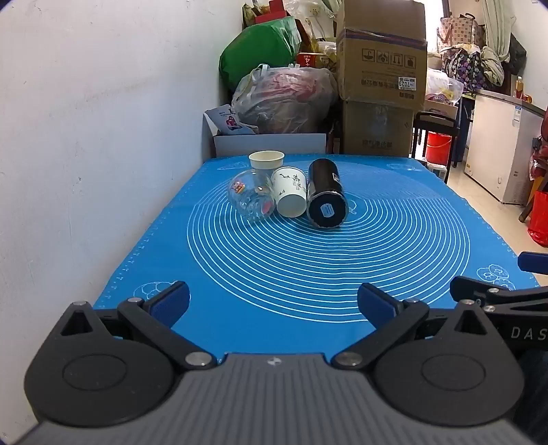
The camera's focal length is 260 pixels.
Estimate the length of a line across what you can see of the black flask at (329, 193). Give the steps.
Real size: about 5.8 cm
Opposite edges: (308, 192), (344, 194)
Size in the image = sqrt((344 - 308)^2 + (194 - 192)^2) = 36 px
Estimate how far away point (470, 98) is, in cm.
156.3
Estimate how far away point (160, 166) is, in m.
0.498
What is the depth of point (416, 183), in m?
0.554
